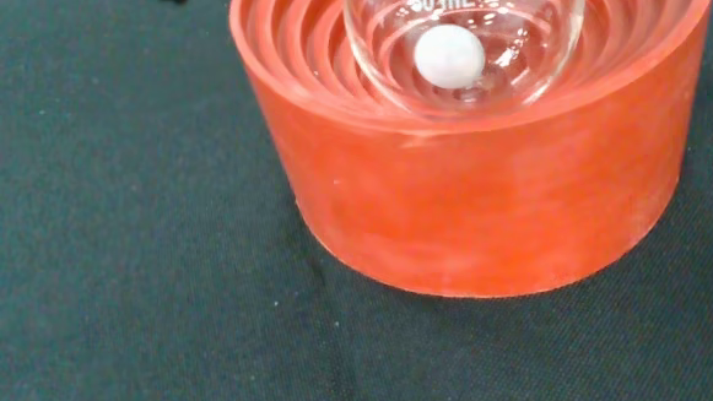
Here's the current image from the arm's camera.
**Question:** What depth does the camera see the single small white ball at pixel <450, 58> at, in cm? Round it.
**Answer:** 14 cm

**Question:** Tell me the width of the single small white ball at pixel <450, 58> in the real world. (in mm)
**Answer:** 13 mm

